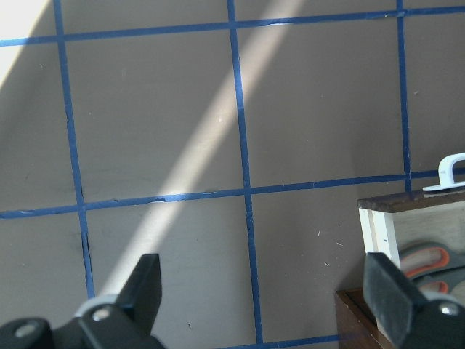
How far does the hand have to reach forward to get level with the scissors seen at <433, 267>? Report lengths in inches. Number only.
8.1

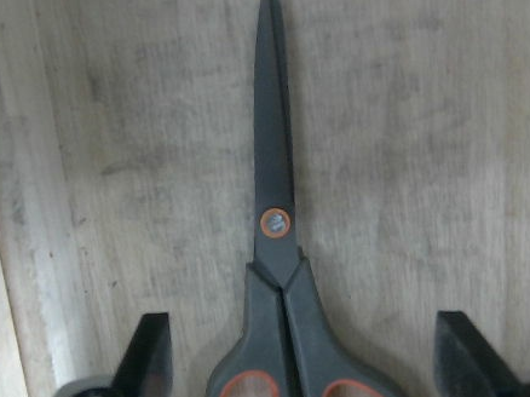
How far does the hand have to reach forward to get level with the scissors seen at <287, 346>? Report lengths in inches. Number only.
1.6

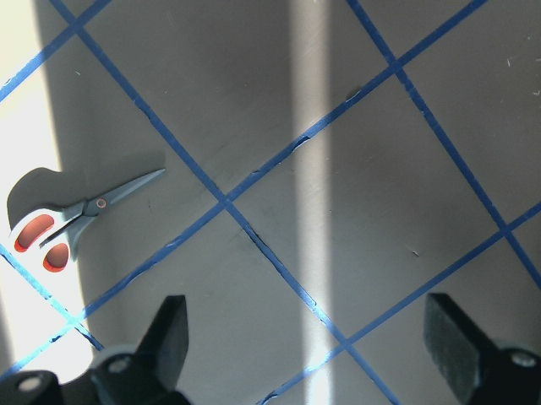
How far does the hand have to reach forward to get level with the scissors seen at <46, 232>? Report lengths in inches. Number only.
10.5

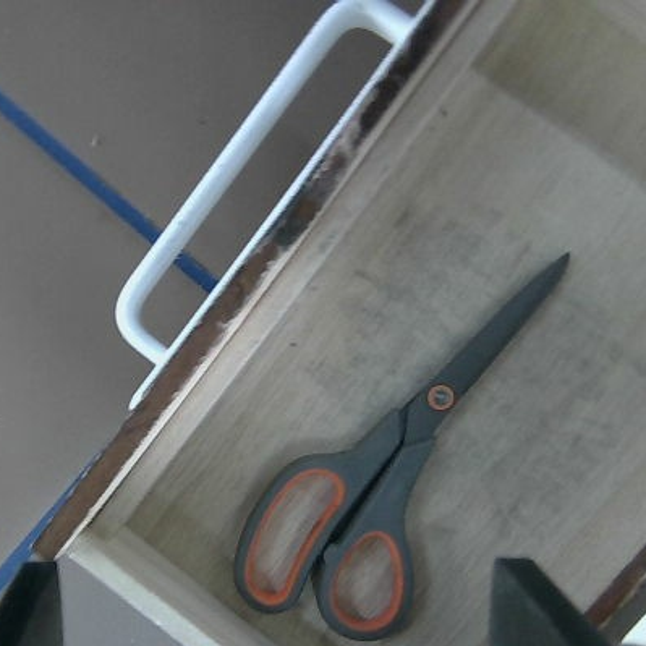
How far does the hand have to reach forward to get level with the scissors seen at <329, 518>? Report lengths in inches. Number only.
5.6

